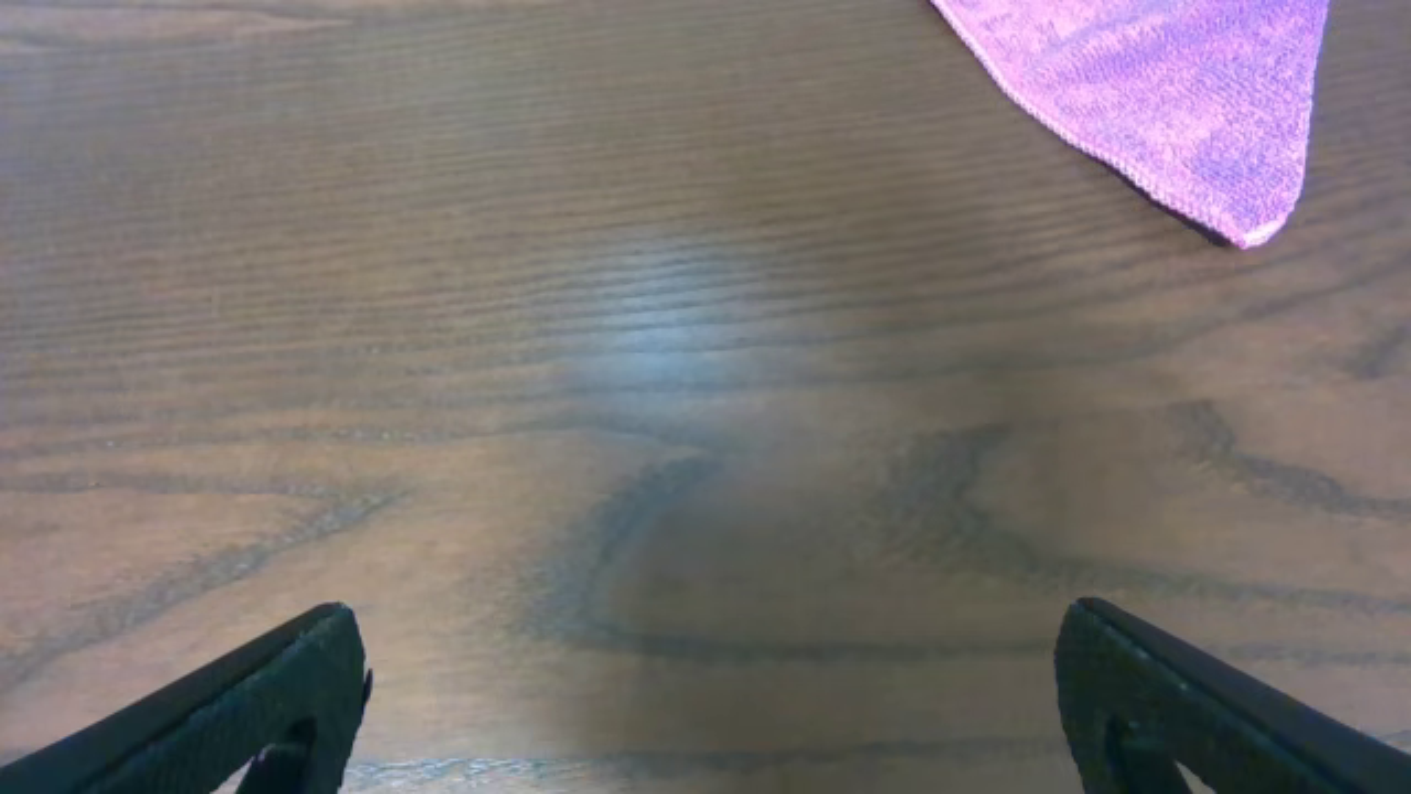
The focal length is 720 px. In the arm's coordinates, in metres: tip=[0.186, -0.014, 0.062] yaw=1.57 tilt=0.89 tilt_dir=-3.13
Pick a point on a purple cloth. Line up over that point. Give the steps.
Purple cloth: pixel (1162, 80)
Spot straight below the gripper: (705, 693)
Gap right in the image ≈ 0.144 m
Gap up in the image ≈ 0.177 m
Image right, in the arm's axes = (cos(yaw), sin(yaw)) = (cos(1.57), sin(1.57)) = (0.001, 1.000)
Image up, in the arm's axes = (-sin(yaw), cos(yaw)) = (-1.000, 0.001)
Move = gap right × image right + gap up × image up = 0.144 × (0.001, 1.000) + 0.177 × (-1.000, 0.001) = (-0.177, 0.144) m
New position = tip + move = (0.186, -0.014) + (-0.177, 0.144) = (0.009, 0.130) m
Distance to move = √((-0.177)² + 0.144²) = 0.228 m
Lined up before moving (within 0.02 m)? 0.228 ≥ 0.02, so no
